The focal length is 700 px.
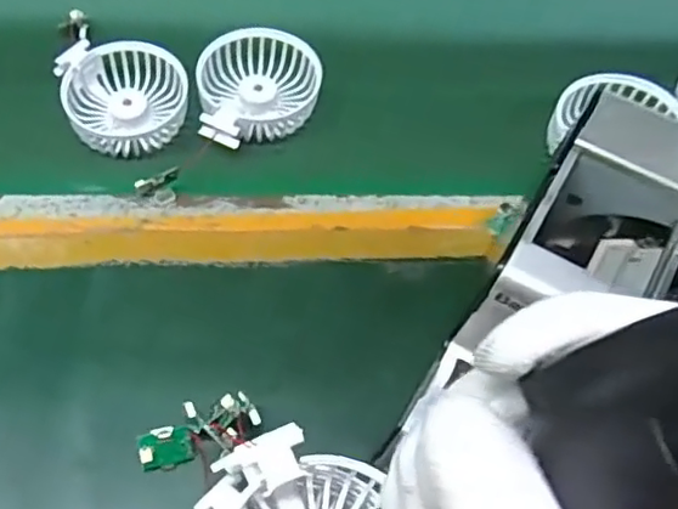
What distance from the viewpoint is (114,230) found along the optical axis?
1.506 feet

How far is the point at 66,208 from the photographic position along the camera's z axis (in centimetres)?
46.3

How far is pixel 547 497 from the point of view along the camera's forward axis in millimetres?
142

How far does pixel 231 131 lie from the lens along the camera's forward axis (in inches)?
19.19

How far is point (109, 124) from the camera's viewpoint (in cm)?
50.5

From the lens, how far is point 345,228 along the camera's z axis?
47.4 centimetres

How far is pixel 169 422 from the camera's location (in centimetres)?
38.5

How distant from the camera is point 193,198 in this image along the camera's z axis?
48.1cm
